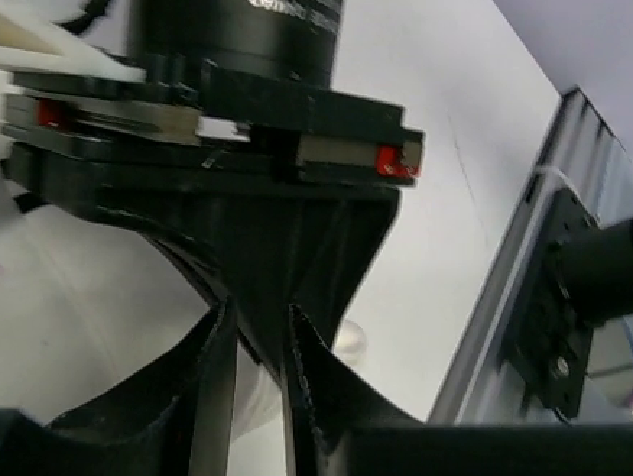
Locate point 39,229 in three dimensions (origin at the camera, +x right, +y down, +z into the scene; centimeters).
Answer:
(-9.9, -0.3, 19.6)

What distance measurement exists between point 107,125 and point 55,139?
12 millimetres

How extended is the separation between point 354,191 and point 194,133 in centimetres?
6.5

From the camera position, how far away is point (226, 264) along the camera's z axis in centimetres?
14.6

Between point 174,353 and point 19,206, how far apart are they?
0.125 m

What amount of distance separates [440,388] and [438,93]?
0.727 ft

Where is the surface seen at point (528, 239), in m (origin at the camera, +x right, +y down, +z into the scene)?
(0.153, 0.001, 0.421)

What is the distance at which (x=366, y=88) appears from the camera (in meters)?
0.361

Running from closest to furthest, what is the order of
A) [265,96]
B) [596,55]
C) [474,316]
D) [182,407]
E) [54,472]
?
[54,472] → [182,407] → [265,96] → [474,316] → [596,55]

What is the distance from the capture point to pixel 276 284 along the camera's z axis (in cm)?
16.5

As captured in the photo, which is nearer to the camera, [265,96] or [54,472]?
[54,472]

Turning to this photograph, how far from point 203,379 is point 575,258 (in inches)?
14.15

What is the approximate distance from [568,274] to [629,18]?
0.314m

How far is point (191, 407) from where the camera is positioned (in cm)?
7.9

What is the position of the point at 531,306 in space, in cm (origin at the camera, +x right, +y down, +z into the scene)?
(13.8, 4.4, 37.2)

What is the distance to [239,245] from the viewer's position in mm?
148

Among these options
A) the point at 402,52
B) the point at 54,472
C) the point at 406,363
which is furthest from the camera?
the point at 402,52

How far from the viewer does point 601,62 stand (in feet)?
1.945

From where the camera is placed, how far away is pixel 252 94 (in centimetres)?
11.8

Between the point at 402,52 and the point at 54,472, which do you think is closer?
the point at 54,472

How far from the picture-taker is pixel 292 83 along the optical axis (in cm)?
12.4

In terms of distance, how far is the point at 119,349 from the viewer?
0.199 meters
